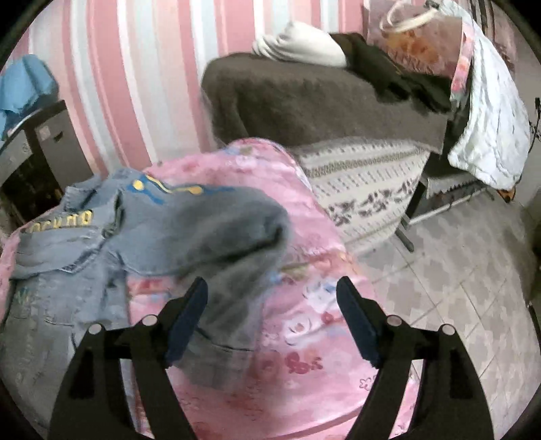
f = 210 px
Prompt: Pixel (119,283) — depth in cm? Reply in plain English.
Response: It's about 19.1 centimeters away.

Prompt: I need to know which is nearer the camera, pixel (178,99) or pixel (345,311). Reply in plain English.
Response: Pixel (345,311) is closer.

Prompt: Compute the depth of pixel (316,217) in camera coordinates. Report lengths in cm. Reply in plain English.
Response: It's about 26.6 centimeters away.

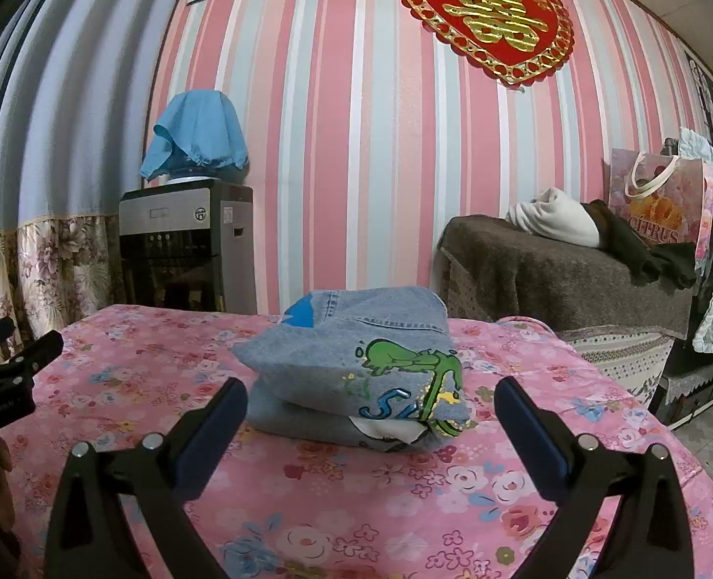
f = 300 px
Prompt: Pixel (417,196) — depth in cm? Reply in plain English.
Response: It's about 96.4 centimeters away.

Prompt: I need to know which is nearer the camera, pixel (613,343) or pixel (448,252). Reply in plain English.
Response: Pixel (613,343) is closer.

Prompt: Compute the depth of pixel (456,184) in camera coordinates. Report lengths in cm. Reply in plain English.
Response: It's about 94.5 centimeters away.

